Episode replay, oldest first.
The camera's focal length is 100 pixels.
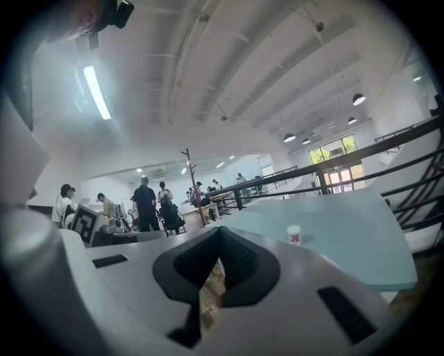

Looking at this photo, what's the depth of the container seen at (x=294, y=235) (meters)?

0.34 m or so.

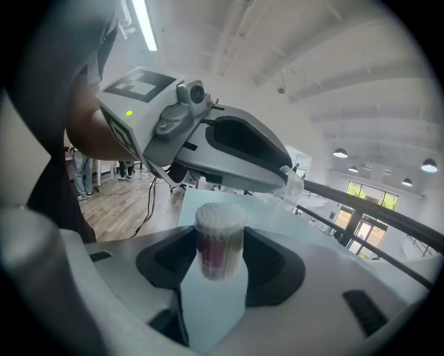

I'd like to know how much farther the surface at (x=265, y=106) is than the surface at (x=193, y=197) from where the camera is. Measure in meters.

That's about 2.33 m.

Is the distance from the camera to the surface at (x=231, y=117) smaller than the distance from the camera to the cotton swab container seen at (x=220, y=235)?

no

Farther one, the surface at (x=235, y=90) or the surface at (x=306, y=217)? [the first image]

The surface at (x=235, y=90) sits farther back.

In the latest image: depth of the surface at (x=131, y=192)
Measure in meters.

Looks like 2.02 m.

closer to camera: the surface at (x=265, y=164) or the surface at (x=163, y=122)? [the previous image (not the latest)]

The surface at (x=163, y=122), it seems.

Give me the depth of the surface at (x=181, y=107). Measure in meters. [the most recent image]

It's 0.10 m away.

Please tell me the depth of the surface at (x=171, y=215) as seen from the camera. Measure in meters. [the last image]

It's 1.69 m away.

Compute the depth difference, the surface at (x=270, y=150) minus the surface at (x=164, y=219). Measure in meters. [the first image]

That's about 2.76 m.

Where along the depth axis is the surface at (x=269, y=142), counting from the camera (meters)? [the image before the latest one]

That's 5.42 m.

